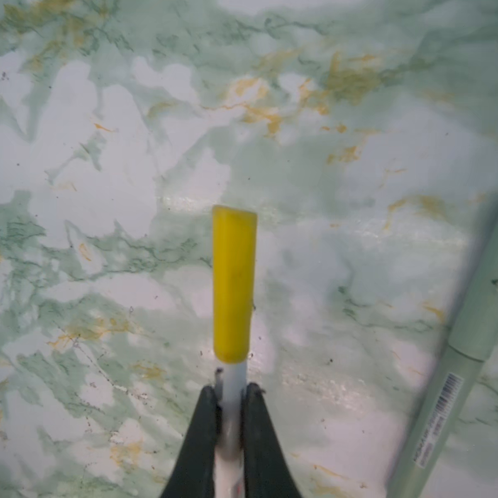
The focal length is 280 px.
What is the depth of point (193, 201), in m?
0.147
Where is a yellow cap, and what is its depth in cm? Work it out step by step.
Position in the image: (234, 343)
Edges: (213, 284), (253, 284)
Span in pixels = 253 - 213 = 40 px
Physical span ≈ 1.0 cm
Distance = focal length · physical span / span in pixels = 280 · 1.0 / 40 = 7.0 cm
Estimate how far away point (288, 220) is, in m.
0.132
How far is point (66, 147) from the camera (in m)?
0.170
